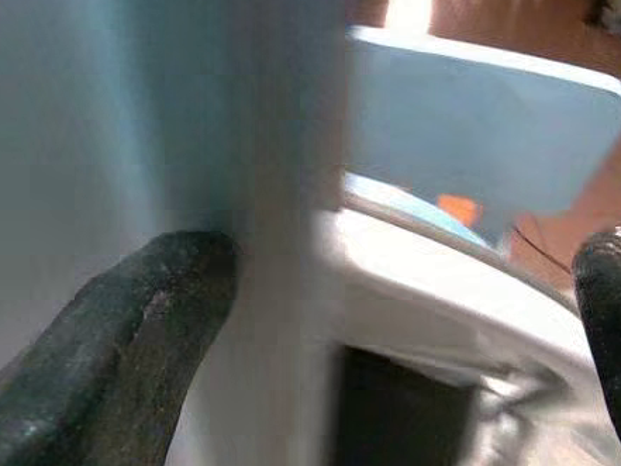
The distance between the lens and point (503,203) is 26 inches.
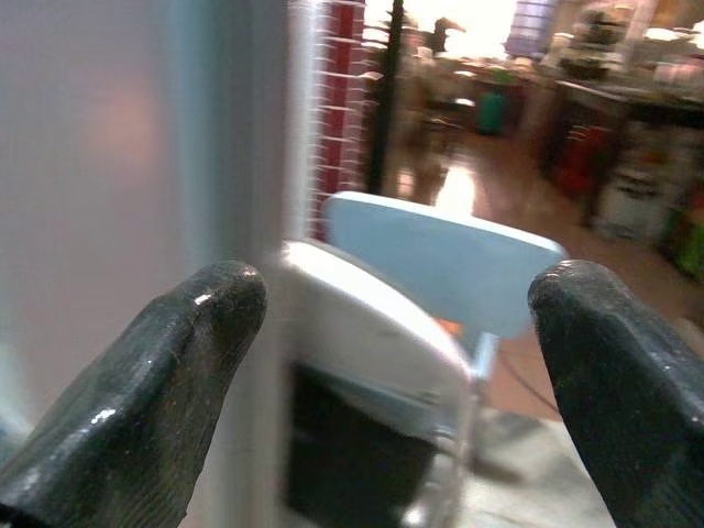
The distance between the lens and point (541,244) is 26 inches.
